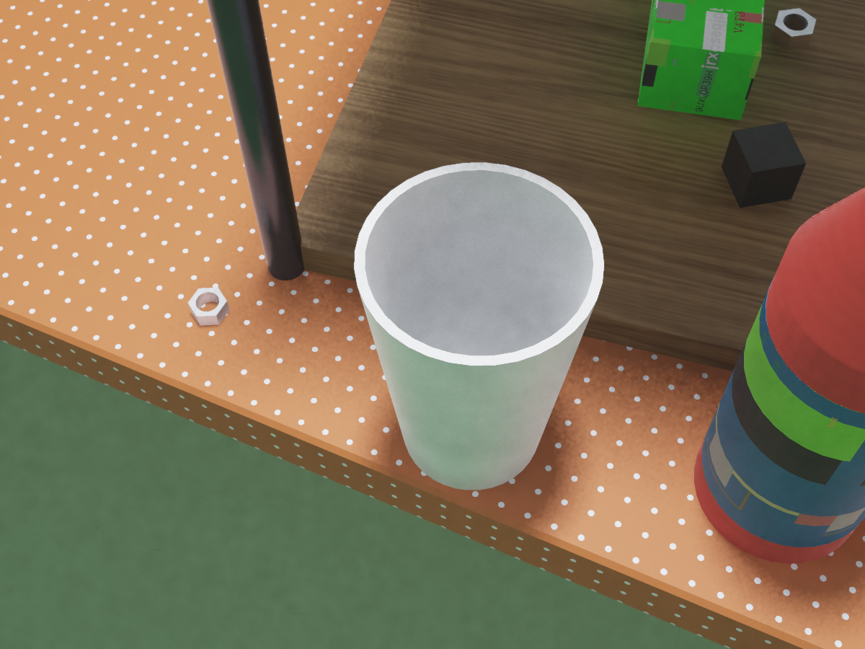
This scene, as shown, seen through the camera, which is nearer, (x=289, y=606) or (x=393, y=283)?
(x=393, y=283)

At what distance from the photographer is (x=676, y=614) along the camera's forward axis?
38.8 centimetres

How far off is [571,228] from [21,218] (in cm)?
24.5

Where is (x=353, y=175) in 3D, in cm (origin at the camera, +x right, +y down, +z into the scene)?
(-3.2, -6.0, 45.1)

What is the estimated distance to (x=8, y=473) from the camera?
1.38 metres

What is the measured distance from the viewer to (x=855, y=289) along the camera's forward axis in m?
0.27

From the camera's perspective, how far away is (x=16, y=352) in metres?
1.47

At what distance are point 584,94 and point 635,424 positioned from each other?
0.489 ft

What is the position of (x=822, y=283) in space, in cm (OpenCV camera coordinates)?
(9.6, -1.0, 27.8)

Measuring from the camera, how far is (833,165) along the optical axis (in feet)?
1.48

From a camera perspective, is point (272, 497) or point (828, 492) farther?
point (272, 497)

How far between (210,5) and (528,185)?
0.352ft

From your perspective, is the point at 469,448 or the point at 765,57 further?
the point at 765,57

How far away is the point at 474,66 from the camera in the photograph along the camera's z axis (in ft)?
1.58

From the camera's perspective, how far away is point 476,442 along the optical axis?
35.2cm

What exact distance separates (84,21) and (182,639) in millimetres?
904

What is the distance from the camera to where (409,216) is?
34.2 cm

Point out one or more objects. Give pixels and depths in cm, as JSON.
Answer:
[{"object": "cube", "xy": [763, 164], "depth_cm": 42.5}, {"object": "nut", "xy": [204, 298], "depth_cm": 43.5}]
